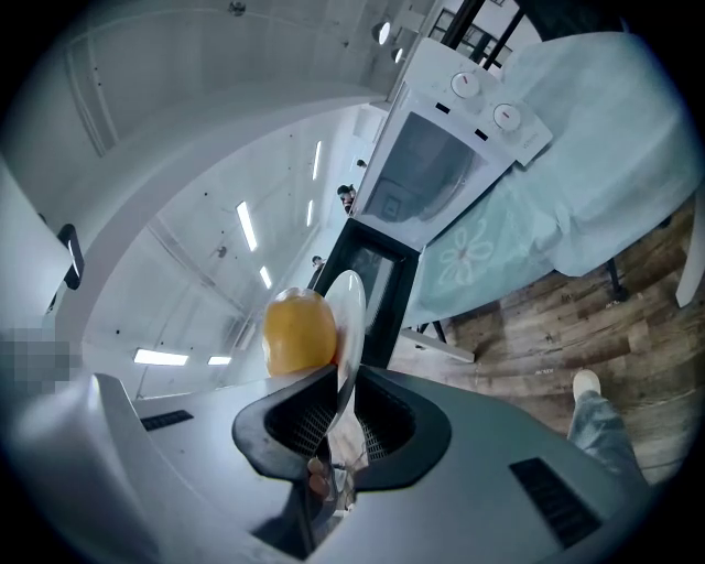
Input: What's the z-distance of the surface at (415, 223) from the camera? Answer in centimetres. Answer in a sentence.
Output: Relative to the camera, the surface at (415, 223) sits at a depth of 38.3 cm.
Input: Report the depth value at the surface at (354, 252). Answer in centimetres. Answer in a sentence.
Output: The range from the camera to the surface at (354, 252) is 42.5 cm.
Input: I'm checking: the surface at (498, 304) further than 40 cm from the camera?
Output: Yes
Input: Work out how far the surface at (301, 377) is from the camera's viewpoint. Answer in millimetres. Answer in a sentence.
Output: Along the camera's viewing axis, the surface at (301, 377) is 82 mm out.
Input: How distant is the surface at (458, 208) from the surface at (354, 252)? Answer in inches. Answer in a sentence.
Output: The Euclidean distance from the surface at (354, 252) to the surface at (458, 208) measures 10.5 in.
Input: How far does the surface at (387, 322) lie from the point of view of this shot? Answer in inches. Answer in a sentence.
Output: From the lens, the surface at (387, 322) is about 15.0 in away.
